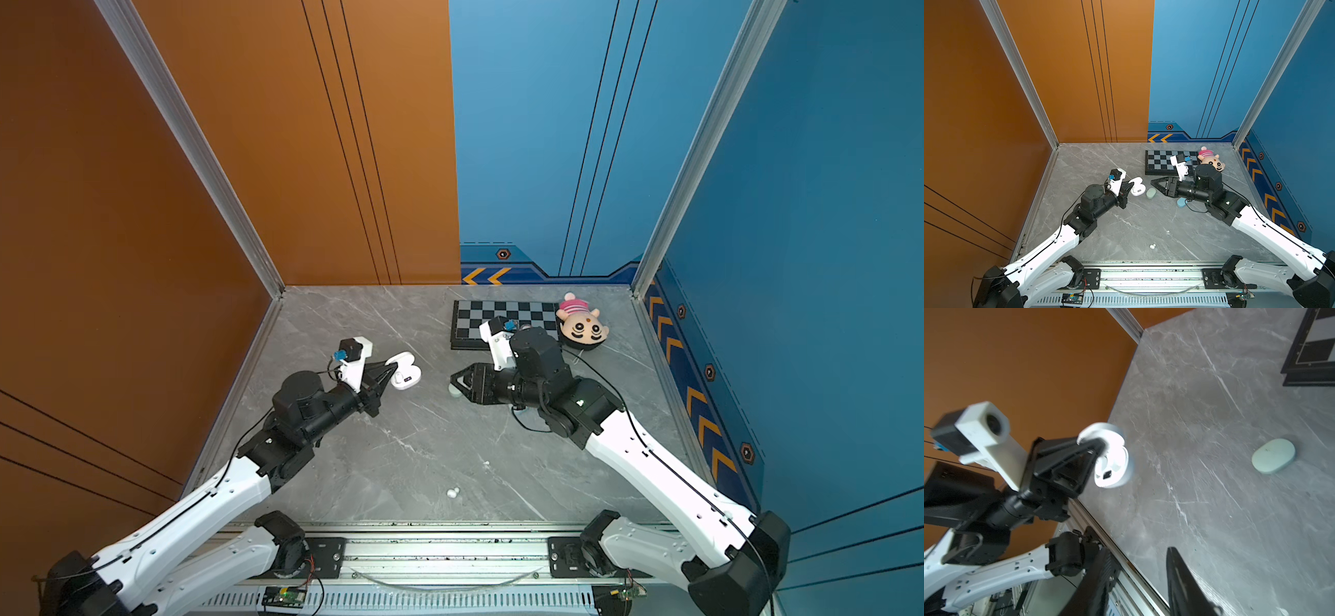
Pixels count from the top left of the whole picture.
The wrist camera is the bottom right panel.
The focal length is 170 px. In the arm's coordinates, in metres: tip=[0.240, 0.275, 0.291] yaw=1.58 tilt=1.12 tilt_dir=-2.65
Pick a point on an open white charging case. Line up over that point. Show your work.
Open white charging case: pixel (1112, 465)
Where the gripper would land: (1254, 549)
Error right in the picture ≈ -0.062 m
Error up in the picture ≈ 0.078 m
Picture right, in the arm's axes = (cos(yaw), sin(yaw)) = (cos(1.58), sin(1.58)) = (-0.009, 1.000)
Picture up, in the arm's axes = (-sin(yaw), cos(yaw)) = (-1.000, -0.009)
Move = error right · picture right + error up · picture up = -0.062 · (-0.009, 1.000) + 0.078 · (-1.000, -0.009) = (-0.077, -0.063) m
Target = tip + move = (0.240, 0.275) + (-0.077, -0.063) = (0.163, 0.212) m
Distance to move = √((-0.077)² + (-0.063)²) = 0.099 m
Lined up to begin with (within 0.02 m)? 0.099 ≥ 0.02, so no
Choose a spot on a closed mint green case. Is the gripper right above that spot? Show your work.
Closed mint green case: pixel (1274, 455)
Where the gripper would land: (1254, 549)
Error right in the picture ≈ 0.065 m
Error up in the picture ≈ 0.123 m
Picture right, in the arm's axes = (cos(yaw), sin(yaw)) = (cos(1.58), sin(1.58)) = (-0.009, 1.000)
Picture up, in the arm's axes = (-sin(yaw), cos(yaw)) = (-1.000, -0.009)
Move = error right · picture right + error up · picture up = 0.065 · (-0.009, 1.000) + 0.123 · (-1.000, -0.009) = (-0.124, 0.064) m
Target = tip + move = (0.240, 0.275) + (-0.124, 0.064) = (0.116, 0.339) m
Distance to move = √((-0.124)² + 0.064²) = 0.140 m
Lined up (within 0.02 m)? 0.140 ≥ 0.02, so no
